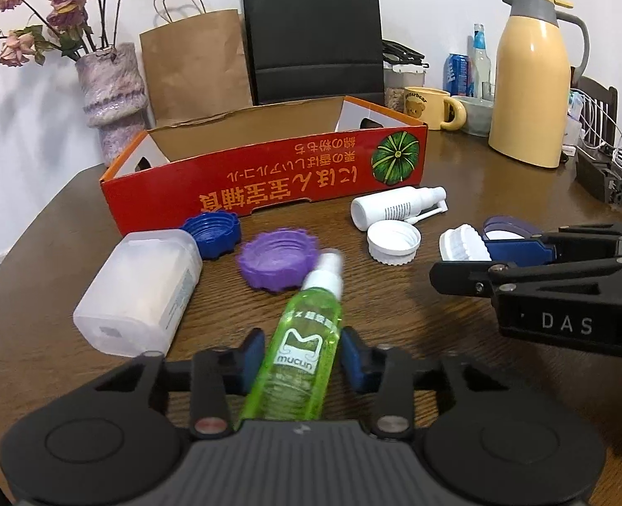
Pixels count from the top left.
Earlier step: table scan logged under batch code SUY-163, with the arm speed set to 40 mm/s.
Need to know if the surface at <436, 23> is further from the camera than the surface at <227, 28>. Answer yes or no.
Yes

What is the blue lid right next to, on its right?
a purple lid

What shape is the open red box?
rectangular

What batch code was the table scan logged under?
The table scan was logged under batch code SUY-163.

Which of these two is further from the camera: the green spray bottle at <301, 347>, the surface at <179, 81>?
The surface at <179, 81>

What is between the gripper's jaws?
a green bottle with a white cap

what depth is the surface at <320, 7> at
[inches]
17.7 inches

how far away is the green spray bottle at <301, 347> from the surface at <145, 245>
[inches]
5.3 inches

